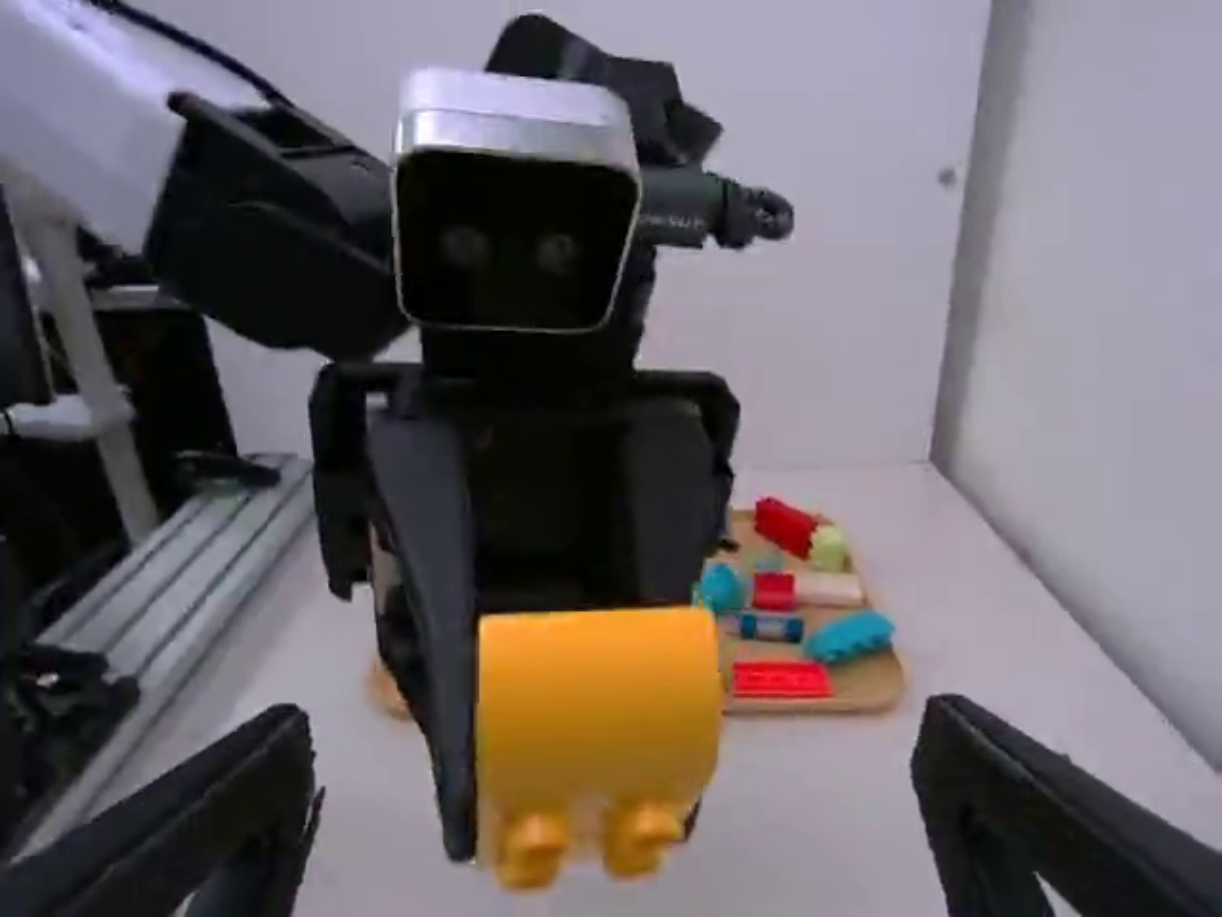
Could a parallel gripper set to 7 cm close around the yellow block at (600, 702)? Yes
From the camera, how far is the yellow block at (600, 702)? About 3.9 in
